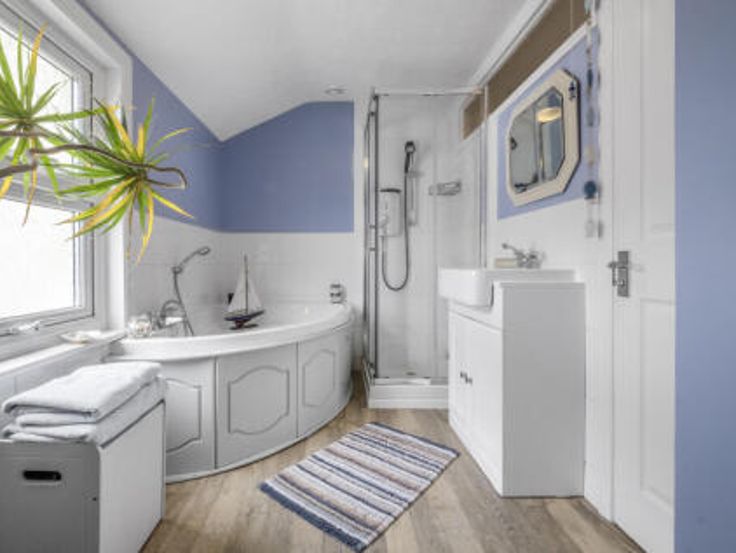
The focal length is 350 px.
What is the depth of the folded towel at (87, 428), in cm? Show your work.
Edge pixels: (3, 436), (164, 393)
Real size ≈ 53.2 cm
Apparent size = √((164 − 3)² + (436 − 393)²) = 167 px
Depth = focal length × real size / apparent size = 350 × 53.2 / 167 = 111.5 cm
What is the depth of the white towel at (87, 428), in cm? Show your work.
Edge pixels: (3, 437), (164, 393)
Real size ≈ 53.1 cm
Apparent size = √((164 − 3)² + (437 − 393)²) = 167 px
Depth = focal length × real size / apparent size = 350 × 53.1 / 167 = 111.3 cm
